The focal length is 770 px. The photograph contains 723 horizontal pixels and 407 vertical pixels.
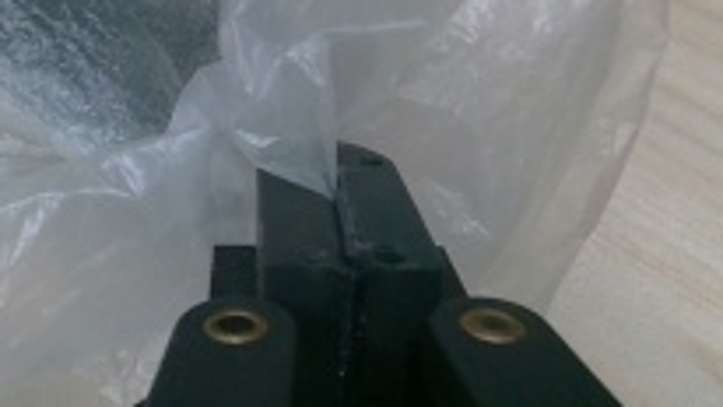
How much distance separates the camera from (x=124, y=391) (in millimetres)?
167

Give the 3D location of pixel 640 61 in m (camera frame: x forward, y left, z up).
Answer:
(0.189, -0.065, 0.034)

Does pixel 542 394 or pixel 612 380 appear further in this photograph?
pixel 612 380

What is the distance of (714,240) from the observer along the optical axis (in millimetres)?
181

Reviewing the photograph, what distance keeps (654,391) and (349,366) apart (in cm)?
11.1

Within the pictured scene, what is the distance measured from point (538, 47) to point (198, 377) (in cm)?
12.8

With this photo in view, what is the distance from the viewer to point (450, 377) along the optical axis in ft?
0.229

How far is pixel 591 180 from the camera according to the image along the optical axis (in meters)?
0.183

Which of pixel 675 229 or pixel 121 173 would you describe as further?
pixel 675 229

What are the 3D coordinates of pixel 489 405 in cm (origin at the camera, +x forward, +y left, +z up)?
(6.4, -1.0, -1.6)

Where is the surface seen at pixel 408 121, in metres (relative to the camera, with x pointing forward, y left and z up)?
(0.160, -0.009, 0.017)

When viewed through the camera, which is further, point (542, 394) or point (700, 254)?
point (700, 254)

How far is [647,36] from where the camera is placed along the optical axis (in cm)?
19.1

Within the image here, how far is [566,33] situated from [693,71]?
0.040m

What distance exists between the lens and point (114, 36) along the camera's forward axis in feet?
0.596

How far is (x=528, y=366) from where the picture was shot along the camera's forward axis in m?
0.070

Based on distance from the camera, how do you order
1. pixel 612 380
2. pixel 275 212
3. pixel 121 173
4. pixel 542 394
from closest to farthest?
pixel 542 394 < pixel 275 212 < pixel 121 173 < pixel 612 380

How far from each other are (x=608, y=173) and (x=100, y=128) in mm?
118

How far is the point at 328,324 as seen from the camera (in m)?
0.082

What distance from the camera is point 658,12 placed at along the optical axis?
0.635 ft

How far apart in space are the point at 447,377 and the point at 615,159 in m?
0.128

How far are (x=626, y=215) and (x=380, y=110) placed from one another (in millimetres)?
66

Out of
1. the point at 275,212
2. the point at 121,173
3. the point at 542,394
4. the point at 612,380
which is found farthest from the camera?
the point at 612,380
